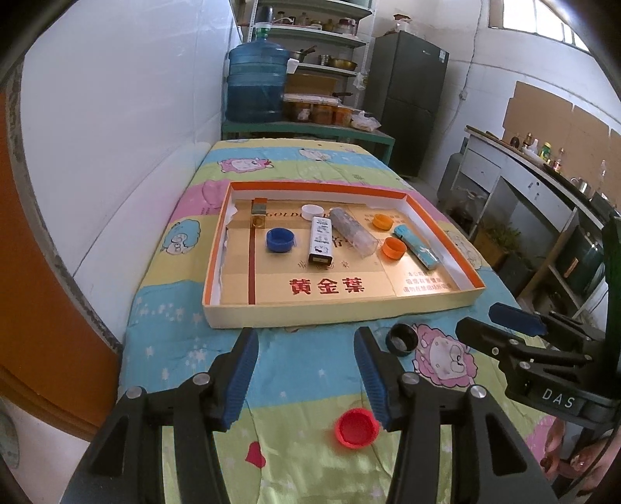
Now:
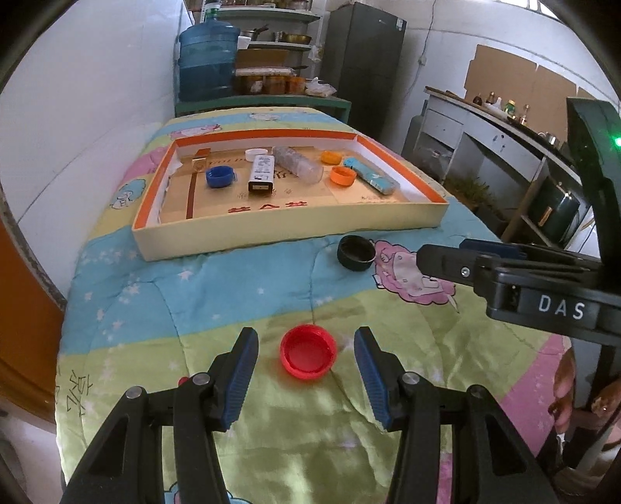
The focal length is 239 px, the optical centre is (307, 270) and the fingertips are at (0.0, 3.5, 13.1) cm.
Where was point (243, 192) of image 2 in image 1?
[303, 261]
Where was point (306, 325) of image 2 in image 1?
[358, 408]
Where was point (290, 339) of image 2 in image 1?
[345, 418]
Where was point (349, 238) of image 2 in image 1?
[398, 327]
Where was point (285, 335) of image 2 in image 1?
[341, 415]
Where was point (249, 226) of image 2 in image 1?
[314, 313]
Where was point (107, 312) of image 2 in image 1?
[173, 373]
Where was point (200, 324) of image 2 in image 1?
[269, 400]
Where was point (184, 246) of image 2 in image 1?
[251, 322]
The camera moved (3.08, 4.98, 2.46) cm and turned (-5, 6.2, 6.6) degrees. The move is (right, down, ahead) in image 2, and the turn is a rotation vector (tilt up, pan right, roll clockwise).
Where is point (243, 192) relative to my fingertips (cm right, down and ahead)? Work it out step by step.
Match in image 1: (303, 261)
Lens distortion: too large to triangulate
Estimated depth ≈ 22.9 cm
Right of the camera ≈ -6.5 cm
Down from the camera ≈ -8.0 cm
From the fingertips = (right, down, depth) - fingertips = (-6.5, -8.0, 22.9) - (0.0, 3.5, 13.1) = (-6.5, -11.5, 9.8) cm
Between the fingers? no
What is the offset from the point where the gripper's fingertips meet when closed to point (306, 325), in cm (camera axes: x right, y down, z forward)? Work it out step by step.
Match in image 1: (358, 408)
Lens distortion: too large to triangulate
Estimated depth ≈ 13.3 cm
Right of the camera = (x - centre x) × depth / focal length = (306 - 307) × 13.3 / 239 = -0.1 cm
Down from the camera = (y - centre y) × depth / focal length = (325 - 270) × 13.3 / 239 = 3.1 cm
From the fingertips = (right, down, depth) - fingertips = (-0.1, 3.1, 13.3) - (0.0, 3.5, 13.1) = (-0.1, -0.4, 0.2) cm
Between the fingers? yes
